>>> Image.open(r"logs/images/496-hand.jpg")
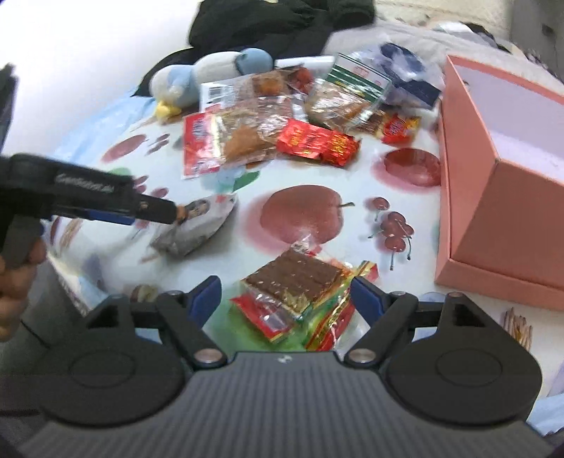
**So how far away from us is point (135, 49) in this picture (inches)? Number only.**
42.7

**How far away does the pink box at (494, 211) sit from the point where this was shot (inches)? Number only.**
4.7

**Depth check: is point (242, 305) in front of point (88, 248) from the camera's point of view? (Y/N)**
Y

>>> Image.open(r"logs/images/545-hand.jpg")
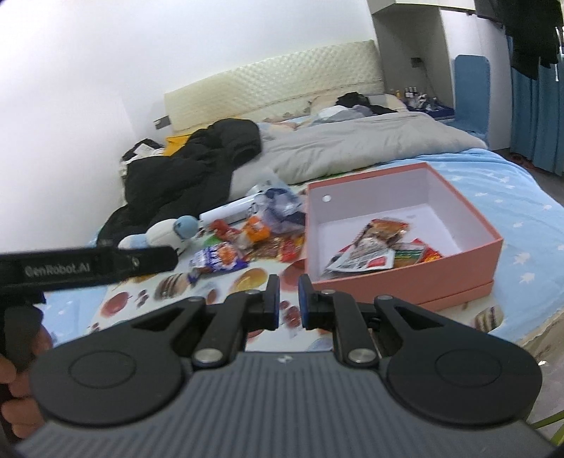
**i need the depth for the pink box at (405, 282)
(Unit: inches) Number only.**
12.5

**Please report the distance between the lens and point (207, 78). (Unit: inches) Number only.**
71.9

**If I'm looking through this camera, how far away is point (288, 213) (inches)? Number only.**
24.3

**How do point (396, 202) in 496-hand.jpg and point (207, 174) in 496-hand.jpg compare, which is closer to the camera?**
point (396, 202) in 496-hand.jpg

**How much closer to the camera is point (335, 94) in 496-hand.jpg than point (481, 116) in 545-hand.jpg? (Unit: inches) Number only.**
35.3

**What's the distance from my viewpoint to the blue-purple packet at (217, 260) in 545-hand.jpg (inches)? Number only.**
24.0

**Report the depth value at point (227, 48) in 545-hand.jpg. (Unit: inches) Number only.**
69.8

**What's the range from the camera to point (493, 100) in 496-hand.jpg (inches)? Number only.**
11.6

